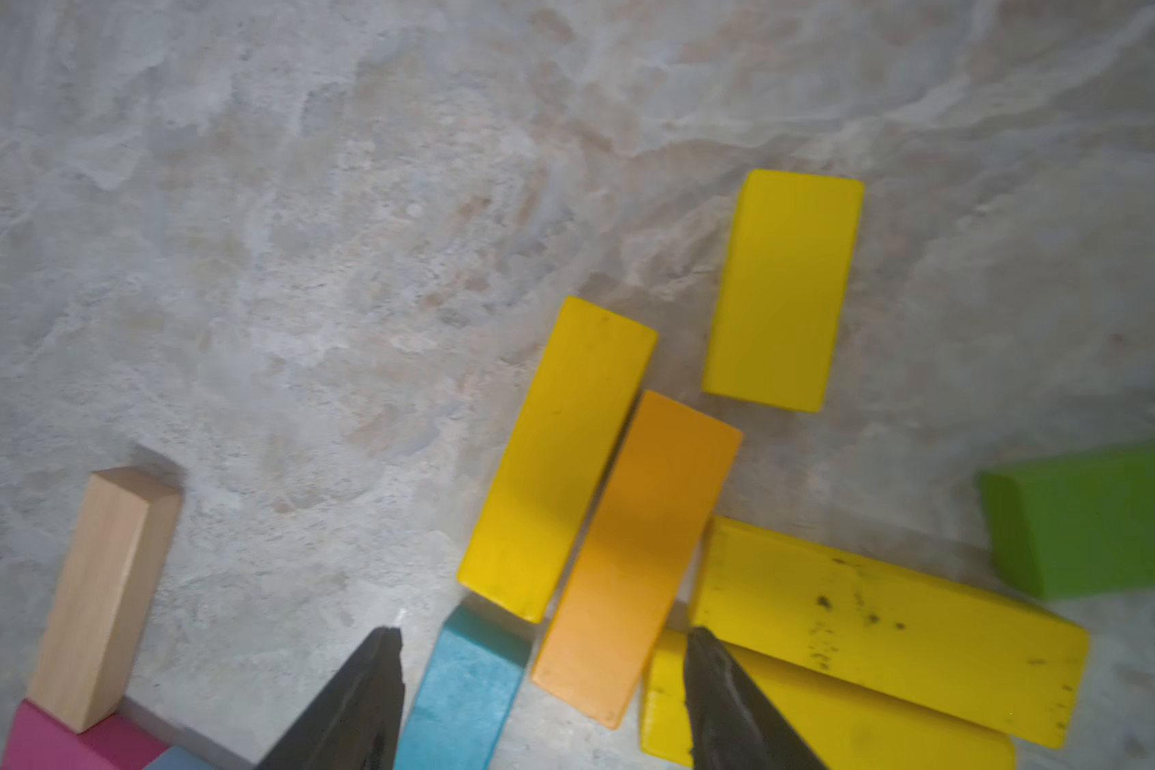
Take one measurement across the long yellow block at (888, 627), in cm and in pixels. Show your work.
Actual span ≈ 3.2 cm
Opposite edges: (869, 687), (908, 570)
Span in pixels = √((908 − 869)² + (687 − 570)²) = 123 px
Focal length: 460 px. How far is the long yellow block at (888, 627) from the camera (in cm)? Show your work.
Depth = focal length × actual span / span in pixels = 460 × 3.2 / 123 = 12.0 cm
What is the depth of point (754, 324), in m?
0.131
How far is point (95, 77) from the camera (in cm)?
19.7
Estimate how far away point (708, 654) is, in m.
0.085
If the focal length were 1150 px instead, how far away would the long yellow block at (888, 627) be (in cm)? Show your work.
Depth = focal length × actual span / span in pixels = 1150 × 3.2 / 123 = 29.9 cm
